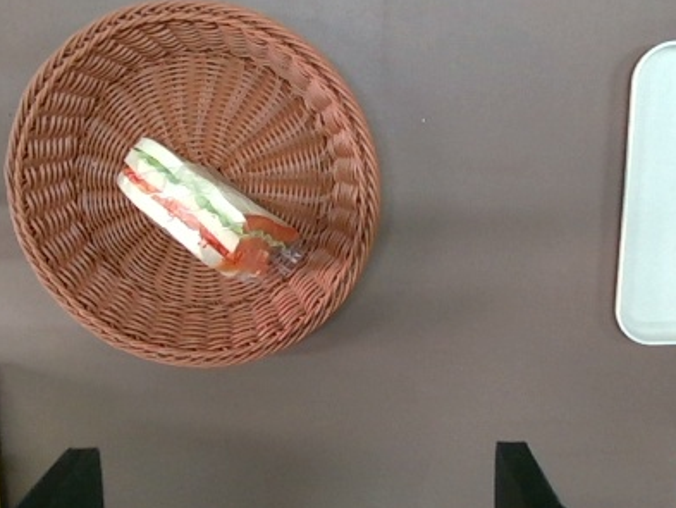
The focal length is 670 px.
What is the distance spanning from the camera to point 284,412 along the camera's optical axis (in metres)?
0.632

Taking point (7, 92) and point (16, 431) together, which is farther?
point (16, 431)

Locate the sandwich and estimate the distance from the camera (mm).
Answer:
(205, 207), 483 mm

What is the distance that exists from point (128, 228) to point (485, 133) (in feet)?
1.044

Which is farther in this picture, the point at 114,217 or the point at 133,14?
the point at 114,217

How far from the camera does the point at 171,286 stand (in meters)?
0.590

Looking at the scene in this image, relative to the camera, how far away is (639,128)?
55.7 cm

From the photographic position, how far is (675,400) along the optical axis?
24.54 inches

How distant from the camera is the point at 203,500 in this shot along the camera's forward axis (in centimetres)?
65.7

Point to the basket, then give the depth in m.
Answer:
(71, 254), 0.564 m

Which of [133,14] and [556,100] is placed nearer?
[133,14]

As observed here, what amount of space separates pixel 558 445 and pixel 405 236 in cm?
24.9

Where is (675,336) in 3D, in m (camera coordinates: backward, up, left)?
(-0.605, -0.074, -0.305)

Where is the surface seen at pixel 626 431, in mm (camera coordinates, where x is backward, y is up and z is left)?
(-632, -165, -271)

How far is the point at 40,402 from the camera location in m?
0.634

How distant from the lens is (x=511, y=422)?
0.631m

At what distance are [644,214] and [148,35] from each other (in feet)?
1.449

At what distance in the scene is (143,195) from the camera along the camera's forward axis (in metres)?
0.521

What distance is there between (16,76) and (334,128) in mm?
276
